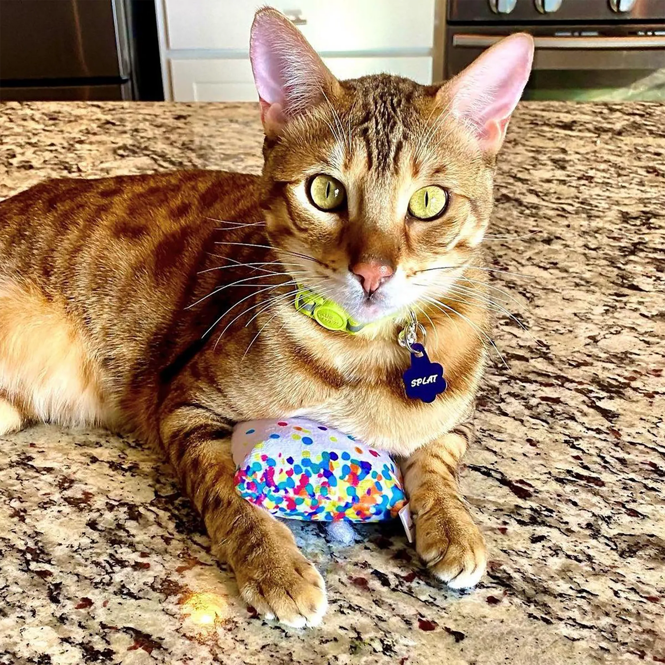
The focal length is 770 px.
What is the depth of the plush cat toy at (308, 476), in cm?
89.1
